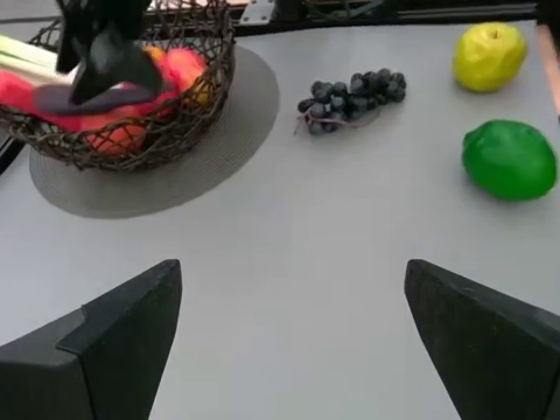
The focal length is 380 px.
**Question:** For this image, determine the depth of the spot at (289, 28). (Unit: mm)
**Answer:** 607 mm

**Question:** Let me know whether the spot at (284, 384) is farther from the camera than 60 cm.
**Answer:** no

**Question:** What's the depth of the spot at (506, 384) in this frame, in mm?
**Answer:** 71 mm

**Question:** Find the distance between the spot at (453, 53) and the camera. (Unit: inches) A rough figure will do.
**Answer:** 20 in

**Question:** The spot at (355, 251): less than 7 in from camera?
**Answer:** no

